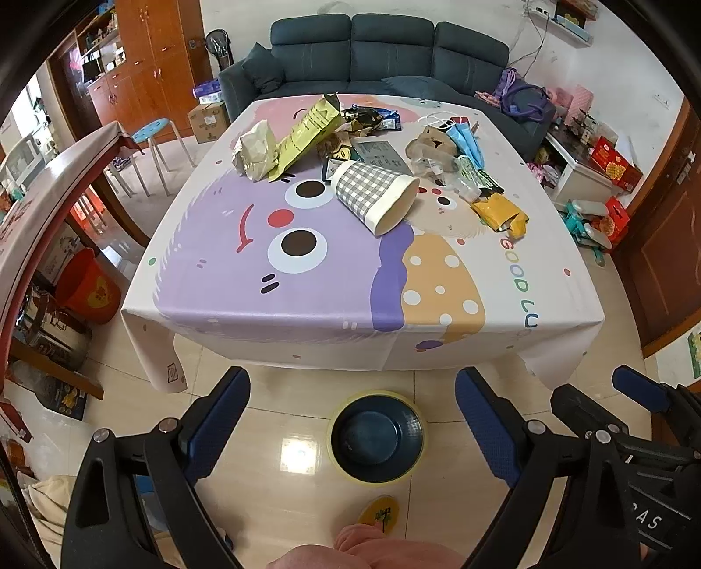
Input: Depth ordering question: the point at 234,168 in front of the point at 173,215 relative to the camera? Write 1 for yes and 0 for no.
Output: 0
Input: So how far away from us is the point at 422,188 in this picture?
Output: 35.9 cm.
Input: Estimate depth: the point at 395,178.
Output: 28.2 cm.
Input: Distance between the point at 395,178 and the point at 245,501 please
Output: 97.2 cm.
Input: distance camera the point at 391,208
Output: 28.1 cm.
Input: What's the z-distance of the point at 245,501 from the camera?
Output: 64.7 cm.
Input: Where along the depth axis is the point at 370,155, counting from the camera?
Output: 36.4 cm.
